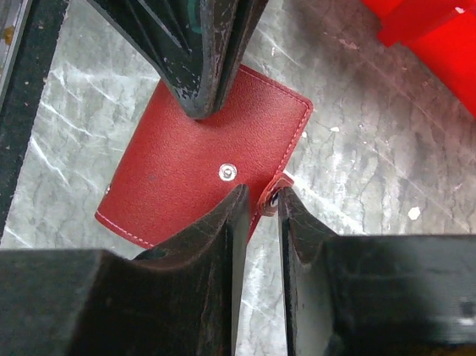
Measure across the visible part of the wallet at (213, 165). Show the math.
Physical size ~ 7.5 cm
Endpoints: (136, 129), (273, 194)
Size in pixels = sqrt((273 - 136)**2 + (194 - 129)**2) = 152 px
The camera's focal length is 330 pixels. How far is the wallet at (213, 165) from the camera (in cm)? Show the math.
Depth = focal length * physical size / size in pixels = 330 * 7.5 / 152 = 16.3 cm
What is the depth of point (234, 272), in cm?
9.3
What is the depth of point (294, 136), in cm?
16.6
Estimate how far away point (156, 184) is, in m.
0.163
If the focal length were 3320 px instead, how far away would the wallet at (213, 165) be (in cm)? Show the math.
Depth = focal length * physical size / size in pixels = 3320 * 7.5 / 152 = 163.8 cm
